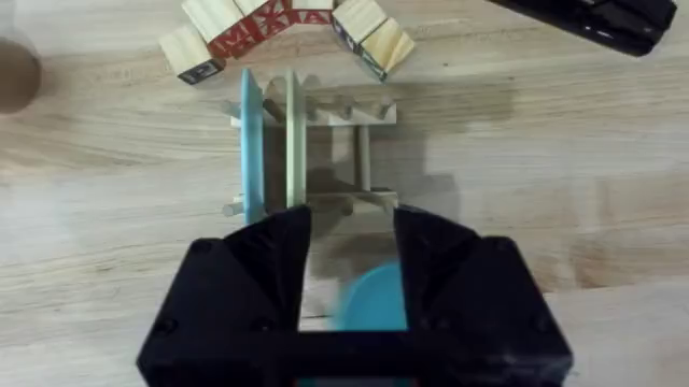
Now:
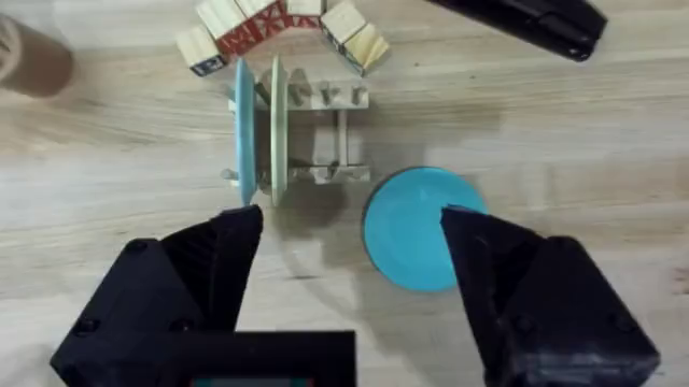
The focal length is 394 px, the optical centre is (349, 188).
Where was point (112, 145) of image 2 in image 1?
[90, 168]
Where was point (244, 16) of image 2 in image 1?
[241, 14]
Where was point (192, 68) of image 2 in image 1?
[180, 75]
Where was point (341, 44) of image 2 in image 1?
[358, 43]
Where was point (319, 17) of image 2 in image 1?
[330, 12]
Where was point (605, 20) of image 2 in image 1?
[674, 7]
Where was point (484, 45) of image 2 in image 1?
[525, 40]
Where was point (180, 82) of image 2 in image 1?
[167, 91]
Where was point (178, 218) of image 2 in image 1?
[170, 252]
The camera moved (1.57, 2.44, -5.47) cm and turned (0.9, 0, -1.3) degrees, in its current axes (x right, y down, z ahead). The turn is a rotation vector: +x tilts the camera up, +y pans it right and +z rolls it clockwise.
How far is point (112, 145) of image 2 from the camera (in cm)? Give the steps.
In image 1: (90, 168)
Lens distortion: small
Without the rotation = (90, 168) rotated by (-0.9, 0, 1.3) degrees = (91, 168)
Parallax in y = 168 - 145 = 23 px
Pixels from centre = 168 - 188 = -20 px
Depth = (focal length × move down - pixels from centre × move ahead) / parallax = (394 × 2.44 - (-20) × (-5.47)) / 23 = (961.36 - 109.4) / 23 = 851.96 / 23 = 37.0 cm
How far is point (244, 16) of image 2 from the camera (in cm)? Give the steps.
In image 1: (241, 14)
Lens distortion: small
Without the rotation = (241, 14) rotated by (-0.9, 0, 1.3) degrees = (246, 19)
Parallax in y = 19 - 16 = 3 px, too small to triangulate
Estimated depth ≈ 30.8 cm
